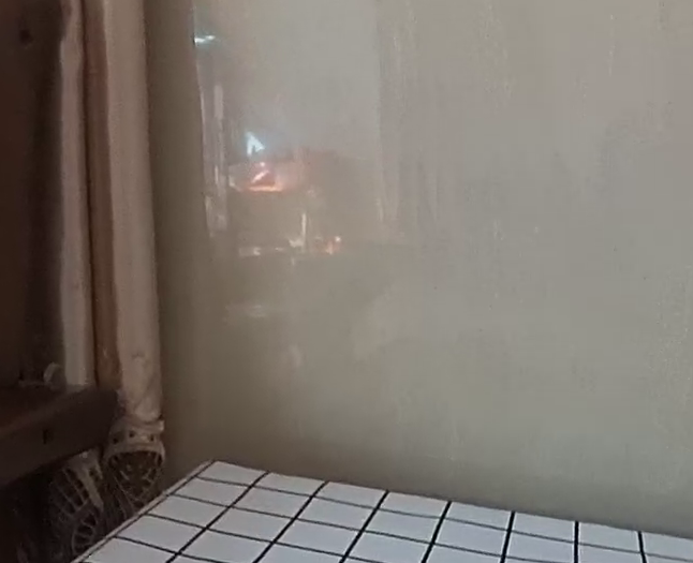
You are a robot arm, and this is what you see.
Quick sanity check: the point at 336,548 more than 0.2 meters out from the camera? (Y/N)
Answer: Y
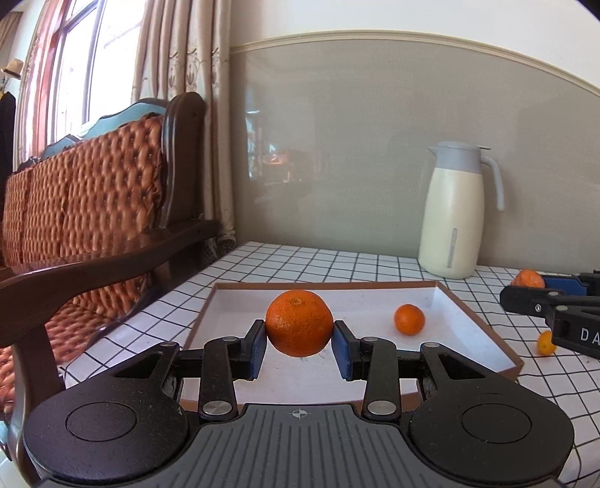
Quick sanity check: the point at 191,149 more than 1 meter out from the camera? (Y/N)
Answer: N
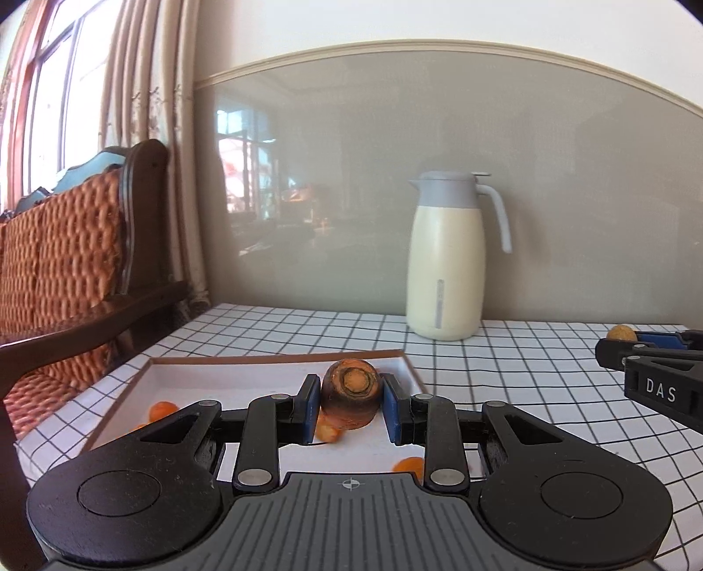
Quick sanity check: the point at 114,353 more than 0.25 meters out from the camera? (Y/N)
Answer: Y
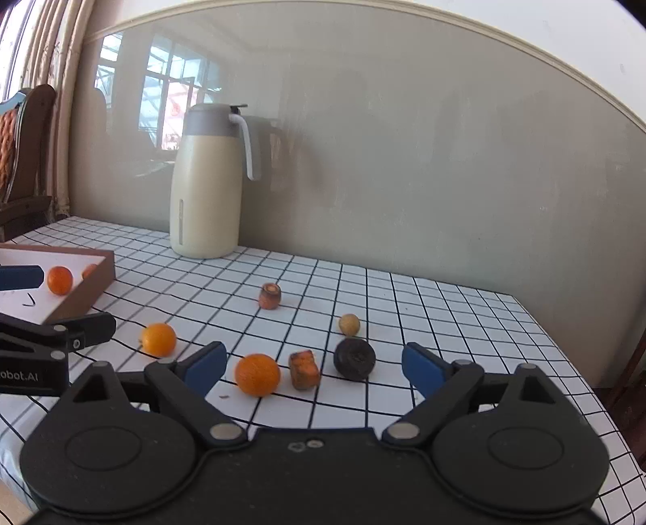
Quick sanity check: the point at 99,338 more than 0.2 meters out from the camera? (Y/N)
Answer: N
